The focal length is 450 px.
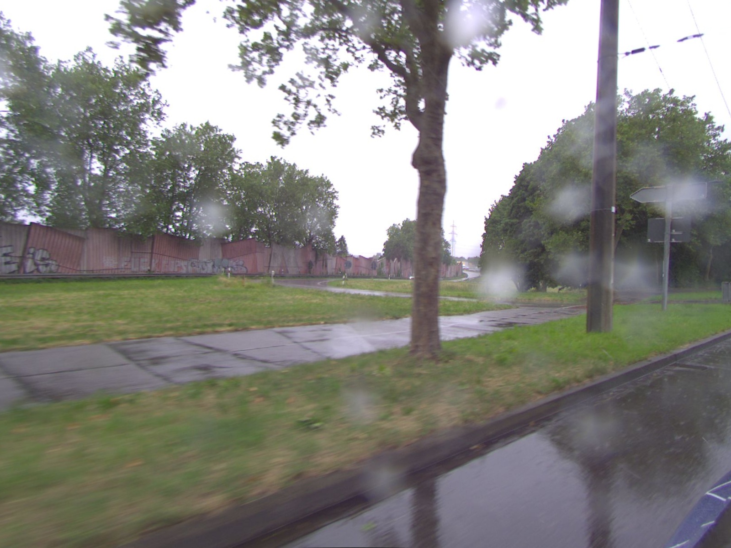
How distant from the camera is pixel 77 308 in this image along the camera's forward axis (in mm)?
13956

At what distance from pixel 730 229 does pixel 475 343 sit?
5304cm

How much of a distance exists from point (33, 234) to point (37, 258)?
6.01 feet

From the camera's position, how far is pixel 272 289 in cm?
2495

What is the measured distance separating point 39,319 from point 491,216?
65.6 metres

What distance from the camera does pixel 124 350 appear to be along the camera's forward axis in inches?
291

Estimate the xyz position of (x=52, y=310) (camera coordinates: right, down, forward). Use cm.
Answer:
(-917, 103, 1311)

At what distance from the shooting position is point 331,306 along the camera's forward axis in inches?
653

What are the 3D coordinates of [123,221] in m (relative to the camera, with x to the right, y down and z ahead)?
(-21.52, -4.47, 39.88)

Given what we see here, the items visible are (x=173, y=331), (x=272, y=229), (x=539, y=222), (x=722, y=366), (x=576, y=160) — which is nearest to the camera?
(x=722, y=366)

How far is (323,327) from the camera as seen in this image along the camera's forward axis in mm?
11251

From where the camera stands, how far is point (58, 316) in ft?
38.7

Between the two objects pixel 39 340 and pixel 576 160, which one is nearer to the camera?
pixel 39 340

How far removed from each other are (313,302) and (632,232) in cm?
3425

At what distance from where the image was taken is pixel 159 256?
45.1 m

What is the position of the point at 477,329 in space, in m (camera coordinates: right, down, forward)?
(2.85, 1.35, 11.65)

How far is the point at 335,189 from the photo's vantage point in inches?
3059

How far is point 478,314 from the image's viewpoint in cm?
1559

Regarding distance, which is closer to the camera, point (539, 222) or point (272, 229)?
point (539, 222)

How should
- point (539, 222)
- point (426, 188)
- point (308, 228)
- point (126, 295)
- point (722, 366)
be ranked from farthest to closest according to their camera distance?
point (308, 228), point (539, 222), point (126, 295), point (722, 366), point (426, 188)

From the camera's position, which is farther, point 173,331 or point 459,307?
point 459,307

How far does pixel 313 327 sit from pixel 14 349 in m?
5.78

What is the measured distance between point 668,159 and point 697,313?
2303 cm
